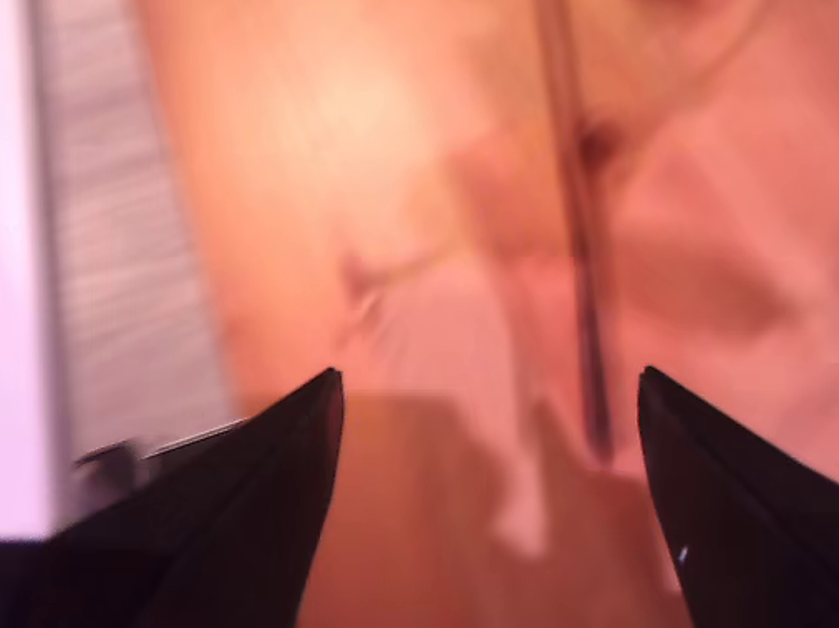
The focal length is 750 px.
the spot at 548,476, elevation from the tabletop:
0.0cm
